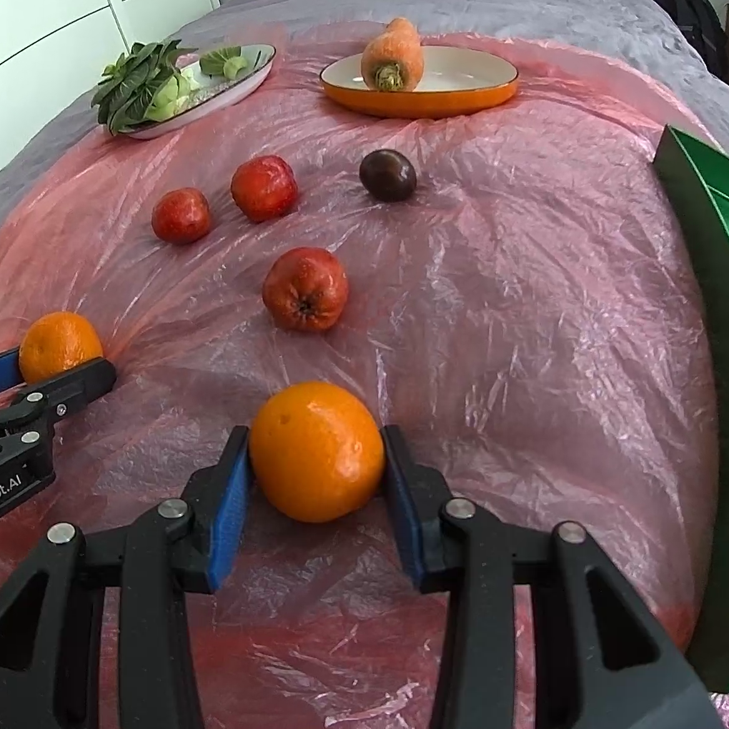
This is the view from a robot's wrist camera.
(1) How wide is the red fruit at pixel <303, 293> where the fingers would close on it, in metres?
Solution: Around 0.032 metres across.
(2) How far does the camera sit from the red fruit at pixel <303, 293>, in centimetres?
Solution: Looks like 13.6 centimetres.
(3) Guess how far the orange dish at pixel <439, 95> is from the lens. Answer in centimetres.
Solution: 21.1 centimetres or so.
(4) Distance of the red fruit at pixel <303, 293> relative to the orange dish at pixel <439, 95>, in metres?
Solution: It's about 0.185 metres.
